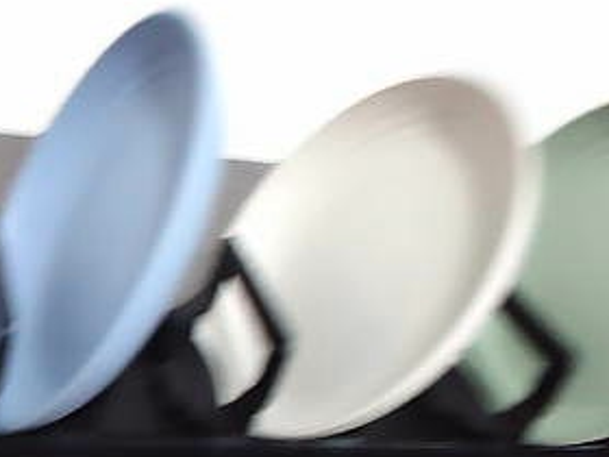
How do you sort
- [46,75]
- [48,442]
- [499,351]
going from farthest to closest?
[46,75]
[499,351]
[48,442]

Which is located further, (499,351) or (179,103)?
(499,351)

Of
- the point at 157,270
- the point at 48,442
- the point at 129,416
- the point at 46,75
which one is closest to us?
the point at 157,270

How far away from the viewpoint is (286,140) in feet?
2.804

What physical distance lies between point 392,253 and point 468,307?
8.9 cm

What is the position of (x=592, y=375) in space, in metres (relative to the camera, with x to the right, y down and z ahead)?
(0.151, 0.078, 0.541)

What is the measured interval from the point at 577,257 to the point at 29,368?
0.321 m

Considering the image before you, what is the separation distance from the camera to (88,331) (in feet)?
1.369

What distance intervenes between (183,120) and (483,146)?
0.493ft

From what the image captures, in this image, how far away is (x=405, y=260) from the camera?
499 mm

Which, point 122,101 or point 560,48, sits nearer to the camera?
point 122,101

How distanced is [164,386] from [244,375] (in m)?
0.043

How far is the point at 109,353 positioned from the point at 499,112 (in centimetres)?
22.9

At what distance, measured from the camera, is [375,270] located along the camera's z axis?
0.511 m

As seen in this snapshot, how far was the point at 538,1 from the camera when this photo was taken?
0.872 m

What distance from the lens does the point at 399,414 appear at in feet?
1.804

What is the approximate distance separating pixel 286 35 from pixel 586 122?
0.943ft

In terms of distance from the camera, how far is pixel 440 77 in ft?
1.725

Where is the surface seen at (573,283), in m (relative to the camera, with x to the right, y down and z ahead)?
(0.149, 0.032, 0.580)

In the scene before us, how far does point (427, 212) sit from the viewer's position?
50.7cm

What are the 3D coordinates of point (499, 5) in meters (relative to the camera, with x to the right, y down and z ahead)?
(0.156, -0.180, 0.862)

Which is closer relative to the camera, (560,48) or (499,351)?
(499,351)

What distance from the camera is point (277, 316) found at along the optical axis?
18.16 inches
